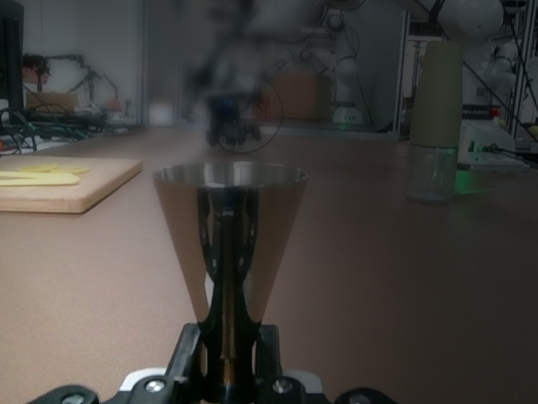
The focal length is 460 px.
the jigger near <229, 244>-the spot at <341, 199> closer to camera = jigger near <229, 244>
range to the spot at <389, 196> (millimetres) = 710
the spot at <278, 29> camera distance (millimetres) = 1097
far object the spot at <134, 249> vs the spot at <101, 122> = spot at <101, 122>
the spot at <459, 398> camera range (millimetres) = 226
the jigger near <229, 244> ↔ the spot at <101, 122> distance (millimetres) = 1620
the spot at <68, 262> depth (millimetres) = 369
